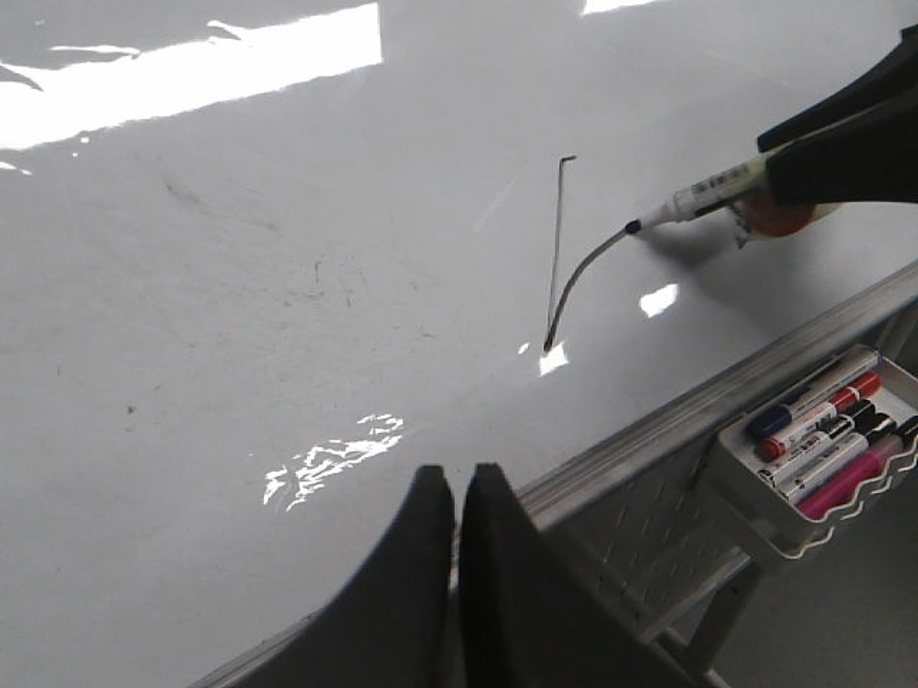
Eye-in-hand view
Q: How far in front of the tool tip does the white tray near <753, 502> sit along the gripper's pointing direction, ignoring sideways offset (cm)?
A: roughly 30.7 cm
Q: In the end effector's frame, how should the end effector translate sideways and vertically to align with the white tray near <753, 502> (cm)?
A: 20.3 cm to the right, 21.6 cm down
